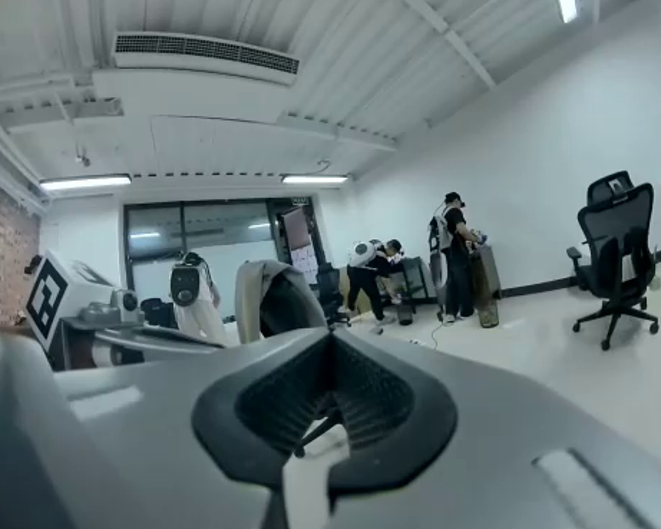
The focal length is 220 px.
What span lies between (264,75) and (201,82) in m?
0.487

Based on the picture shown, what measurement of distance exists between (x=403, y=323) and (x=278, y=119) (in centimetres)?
309.9

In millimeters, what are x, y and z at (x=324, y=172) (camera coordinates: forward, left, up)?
(3976, 117, 1792)

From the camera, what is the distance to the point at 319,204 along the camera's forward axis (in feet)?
13.920

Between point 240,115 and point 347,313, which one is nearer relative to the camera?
point 240,115

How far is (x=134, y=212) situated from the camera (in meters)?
2.760

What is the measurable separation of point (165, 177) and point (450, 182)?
4341 millimetres

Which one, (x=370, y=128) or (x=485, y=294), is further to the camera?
(x=370, y=128)

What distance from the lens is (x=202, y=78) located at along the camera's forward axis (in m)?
1.066

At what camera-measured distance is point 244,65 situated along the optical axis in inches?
42.69

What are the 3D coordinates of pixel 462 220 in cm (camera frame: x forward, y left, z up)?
(214.8, -147.2, 45.4)

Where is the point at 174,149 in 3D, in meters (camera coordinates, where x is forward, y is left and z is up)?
(2.180, 2.044, 1.396)

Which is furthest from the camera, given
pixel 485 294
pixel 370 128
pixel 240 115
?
pixel 370 128

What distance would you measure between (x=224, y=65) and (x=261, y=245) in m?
3.061

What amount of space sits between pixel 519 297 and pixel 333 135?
3.217 metres

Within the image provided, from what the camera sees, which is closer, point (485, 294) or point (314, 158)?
point (485, 294)

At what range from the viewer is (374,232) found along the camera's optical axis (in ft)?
13.669

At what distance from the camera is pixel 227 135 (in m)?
2.246

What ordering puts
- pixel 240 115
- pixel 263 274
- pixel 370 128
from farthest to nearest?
1. pixel 370 128
2. pixel 240 115
3. pixel 263 274

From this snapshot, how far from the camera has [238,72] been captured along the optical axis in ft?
3.744

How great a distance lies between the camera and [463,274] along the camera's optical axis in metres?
2.310

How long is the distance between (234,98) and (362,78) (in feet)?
4.474

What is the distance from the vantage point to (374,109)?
2365 millimetres
